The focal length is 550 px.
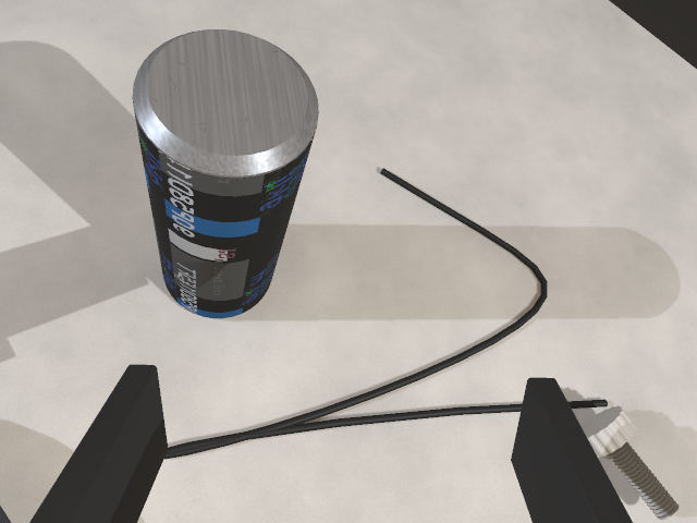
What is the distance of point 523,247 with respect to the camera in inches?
12.82

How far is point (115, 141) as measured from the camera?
0.955 ft

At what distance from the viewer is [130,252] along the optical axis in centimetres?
26.9

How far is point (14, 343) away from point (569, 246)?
0.298 m

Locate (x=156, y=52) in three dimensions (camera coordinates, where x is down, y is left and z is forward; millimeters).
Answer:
(-60, 55, 158)

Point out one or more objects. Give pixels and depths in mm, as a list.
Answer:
- bolt [613,442]: 260 mm
- can [222,162]: 148 mm

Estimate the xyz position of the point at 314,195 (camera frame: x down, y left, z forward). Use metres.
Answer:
(-0.037, 0.019, 0.306)

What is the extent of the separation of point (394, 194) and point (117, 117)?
0.158m

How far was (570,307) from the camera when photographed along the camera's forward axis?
0.316 meters

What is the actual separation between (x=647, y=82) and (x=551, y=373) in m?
0.257

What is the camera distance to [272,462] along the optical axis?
0.245 metres

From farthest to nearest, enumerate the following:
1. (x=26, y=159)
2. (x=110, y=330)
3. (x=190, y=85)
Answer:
(x=26, y=159), (x=110, y=330), (x=190, y=85)

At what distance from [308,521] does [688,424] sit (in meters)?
0.216

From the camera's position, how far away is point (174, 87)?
0.500 feet

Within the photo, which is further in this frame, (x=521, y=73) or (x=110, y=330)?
(x=521, y=73)

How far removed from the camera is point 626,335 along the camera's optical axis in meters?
0.318

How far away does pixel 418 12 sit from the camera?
15.23 inches

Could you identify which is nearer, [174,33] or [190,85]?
[190,85]
